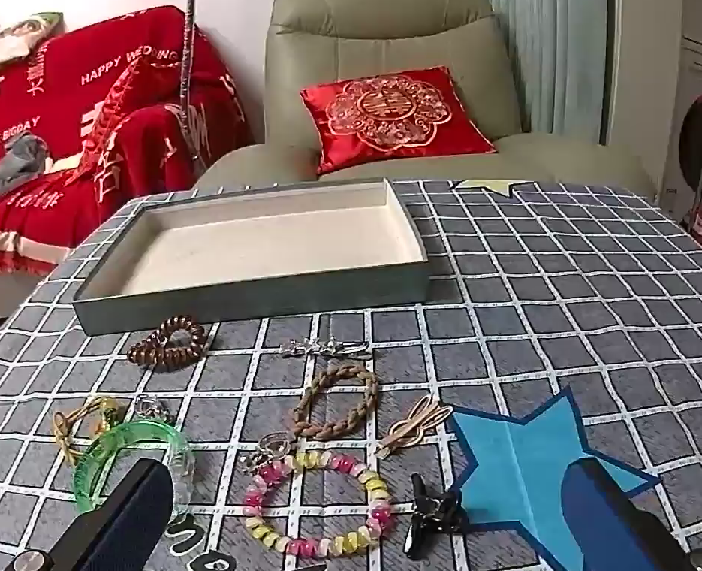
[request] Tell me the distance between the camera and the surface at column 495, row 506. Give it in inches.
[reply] 7.9
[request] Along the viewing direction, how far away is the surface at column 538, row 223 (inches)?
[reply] 19.0
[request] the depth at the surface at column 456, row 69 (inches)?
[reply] 50.0
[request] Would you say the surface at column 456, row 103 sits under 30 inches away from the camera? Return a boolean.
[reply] false
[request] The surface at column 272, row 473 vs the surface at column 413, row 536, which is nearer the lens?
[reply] surface at column 413, row 536
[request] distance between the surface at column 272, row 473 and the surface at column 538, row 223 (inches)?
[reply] 15.6
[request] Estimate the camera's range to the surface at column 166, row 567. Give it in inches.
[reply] 7.0
